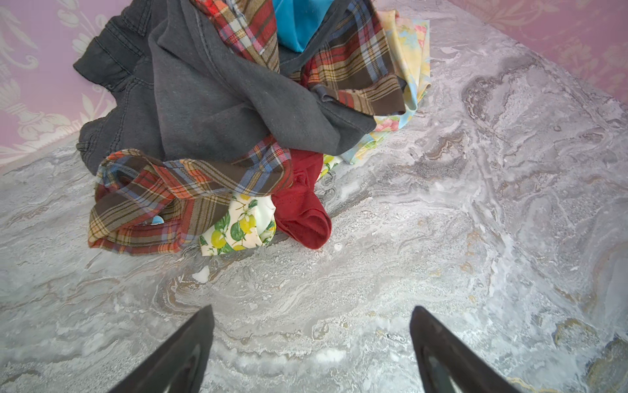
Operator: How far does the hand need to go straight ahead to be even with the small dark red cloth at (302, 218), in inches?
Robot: 6.2
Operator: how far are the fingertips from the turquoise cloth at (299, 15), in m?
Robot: 0.262
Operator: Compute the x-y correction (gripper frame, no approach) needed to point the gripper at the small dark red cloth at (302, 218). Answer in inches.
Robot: left 0.3, then down 2.1
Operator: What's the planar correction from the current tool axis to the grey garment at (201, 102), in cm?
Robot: left 10.9, then up 6.4
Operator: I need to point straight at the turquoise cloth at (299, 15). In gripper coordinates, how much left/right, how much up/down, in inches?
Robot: left 0.4, then up 5.5
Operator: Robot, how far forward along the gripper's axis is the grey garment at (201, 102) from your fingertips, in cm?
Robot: 17.8
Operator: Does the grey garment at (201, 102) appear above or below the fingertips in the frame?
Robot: above
